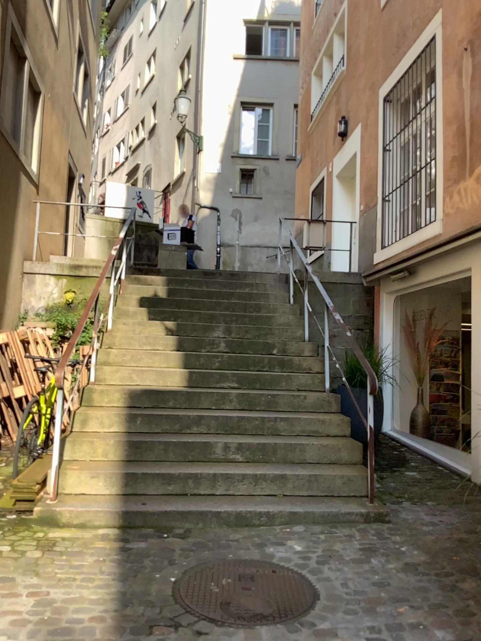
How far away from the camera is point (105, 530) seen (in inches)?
130

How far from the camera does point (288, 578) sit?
279 cm

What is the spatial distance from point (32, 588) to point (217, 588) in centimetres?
91

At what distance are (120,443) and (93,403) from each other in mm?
713

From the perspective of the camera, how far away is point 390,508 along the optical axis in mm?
3881

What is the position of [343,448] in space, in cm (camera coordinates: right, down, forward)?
(83, 106, 436)

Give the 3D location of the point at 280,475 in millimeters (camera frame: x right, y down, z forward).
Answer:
(296, 1191, 4031)

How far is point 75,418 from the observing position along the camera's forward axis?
4.52 metres

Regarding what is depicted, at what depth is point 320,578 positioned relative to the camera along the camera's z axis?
2.82m

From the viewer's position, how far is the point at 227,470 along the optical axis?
402 cm

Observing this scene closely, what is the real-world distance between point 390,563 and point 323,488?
3.22ft

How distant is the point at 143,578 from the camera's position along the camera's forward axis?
274 centimetres

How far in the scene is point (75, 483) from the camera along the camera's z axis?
377 cm

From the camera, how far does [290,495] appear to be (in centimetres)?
388

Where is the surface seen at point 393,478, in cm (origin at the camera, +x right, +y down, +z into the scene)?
(132, 139, 463)
